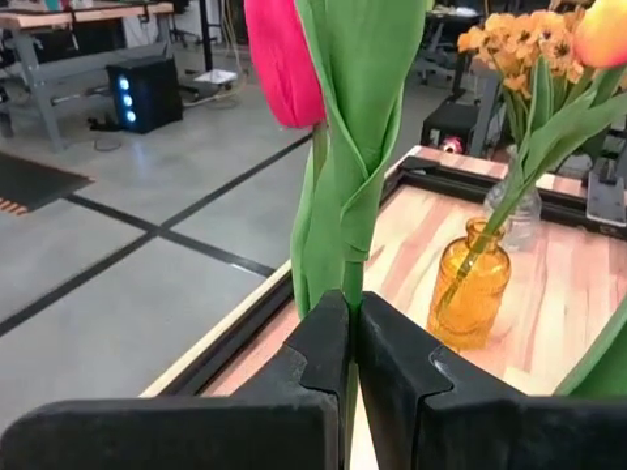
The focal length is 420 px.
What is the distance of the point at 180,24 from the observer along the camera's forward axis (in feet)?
16.051

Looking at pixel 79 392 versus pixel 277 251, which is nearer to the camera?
pixel 79 392

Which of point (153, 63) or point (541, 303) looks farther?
point (153, 63)

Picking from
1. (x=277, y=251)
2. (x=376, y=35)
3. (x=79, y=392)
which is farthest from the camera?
(x=277, y=251)

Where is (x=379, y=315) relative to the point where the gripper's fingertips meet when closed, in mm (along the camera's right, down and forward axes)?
(4, -3, -21)

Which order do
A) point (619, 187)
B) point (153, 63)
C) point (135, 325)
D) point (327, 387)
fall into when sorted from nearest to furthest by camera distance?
point (327, 387) < point (619, 187) < point (135, 325) < point (153, 63)

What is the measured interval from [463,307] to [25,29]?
3220 millimetres

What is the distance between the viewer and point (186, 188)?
102.13 inches

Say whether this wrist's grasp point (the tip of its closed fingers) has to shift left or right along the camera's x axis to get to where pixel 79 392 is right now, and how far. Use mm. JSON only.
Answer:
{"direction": "left", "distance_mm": 769}

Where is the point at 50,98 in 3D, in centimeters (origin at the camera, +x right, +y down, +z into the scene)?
(-181.3, -94.0, 289.2)

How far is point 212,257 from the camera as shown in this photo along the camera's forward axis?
6.516ft

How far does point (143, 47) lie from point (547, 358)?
3747mm

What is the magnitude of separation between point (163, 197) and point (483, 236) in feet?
7.751

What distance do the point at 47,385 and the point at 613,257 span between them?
5.179 feet

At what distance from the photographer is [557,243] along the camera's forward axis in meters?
0.592

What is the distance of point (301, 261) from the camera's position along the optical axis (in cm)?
14.1

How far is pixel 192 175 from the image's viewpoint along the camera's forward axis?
8.992ft

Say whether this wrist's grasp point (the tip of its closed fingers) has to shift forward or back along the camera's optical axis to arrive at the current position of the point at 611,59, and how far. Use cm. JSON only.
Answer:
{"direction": "forward", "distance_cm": 12.4}

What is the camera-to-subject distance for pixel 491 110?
76.19 inches

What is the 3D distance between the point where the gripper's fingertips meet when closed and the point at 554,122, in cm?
23.8

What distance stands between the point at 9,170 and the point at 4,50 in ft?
2.992

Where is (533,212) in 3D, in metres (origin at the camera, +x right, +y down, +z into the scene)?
(0.285, -0.029, 0.546)

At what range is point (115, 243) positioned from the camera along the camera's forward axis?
2.076 metres

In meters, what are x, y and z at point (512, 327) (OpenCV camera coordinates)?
(0.214, 0.099, 0.451)

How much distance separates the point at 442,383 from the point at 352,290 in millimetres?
42

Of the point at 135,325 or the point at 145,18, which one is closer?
the point at 135,325

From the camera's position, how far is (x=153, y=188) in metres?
2.585
